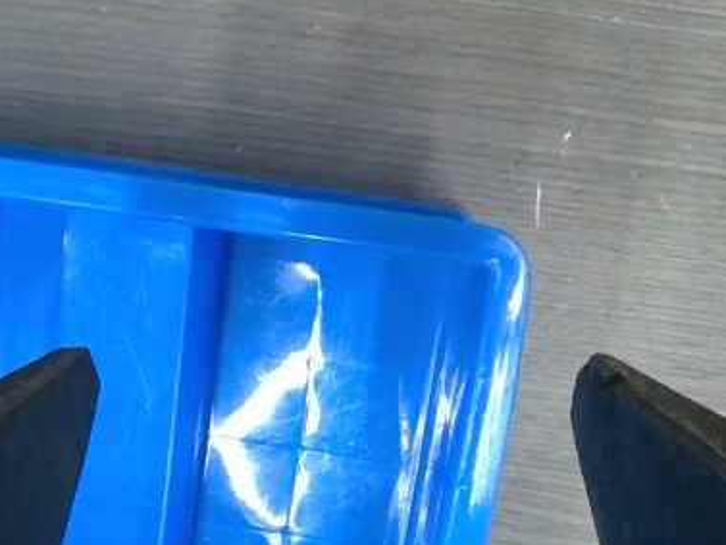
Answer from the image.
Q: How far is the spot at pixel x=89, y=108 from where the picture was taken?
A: Estimated at 28.9 cm.
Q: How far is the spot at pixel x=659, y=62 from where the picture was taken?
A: Estimated at 28.3 cm.
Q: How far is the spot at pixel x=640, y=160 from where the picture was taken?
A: Estimated at 28.9 cm.
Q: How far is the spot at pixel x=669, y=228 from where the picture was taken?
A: Estimated at 29.2 cm.
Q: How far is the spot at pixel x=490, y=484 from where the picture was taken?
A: Estimated at 22.2 cm.
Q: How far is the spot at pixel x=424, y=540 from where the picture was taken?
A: Estimated at 27.8 cm.
